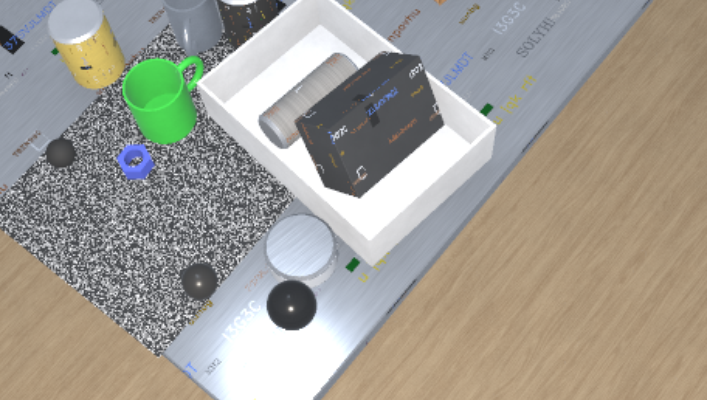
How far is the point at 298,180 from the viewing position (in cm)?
106.6

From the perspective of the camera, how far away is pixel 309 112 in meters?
1.05

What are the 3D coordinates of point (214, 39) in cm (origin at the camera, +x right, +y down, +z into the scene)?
(-18.5, -21.5, 122.5)

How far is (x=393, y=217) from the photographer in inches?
40.29

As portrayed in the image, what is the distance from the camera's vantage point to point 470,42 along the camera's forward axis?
1211mm

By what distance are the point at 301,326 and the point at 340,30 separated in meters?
0.40

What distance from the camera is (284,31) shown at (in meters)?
1.18

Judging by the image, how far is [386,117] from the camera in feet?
3.46

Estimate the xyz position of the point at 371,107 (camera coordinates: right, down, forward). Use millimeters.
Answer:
(19, -102, 1036)

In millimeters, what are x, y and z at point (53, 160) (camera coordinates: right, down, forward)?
(-378, -50, 1135)

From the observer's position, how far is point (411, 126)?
108.2 centimetres

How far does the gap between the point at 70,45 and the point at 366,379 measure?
2.729 feet

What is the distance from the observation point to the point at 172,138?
1.16 metres

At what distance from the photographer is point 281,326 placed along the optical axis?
1.02m
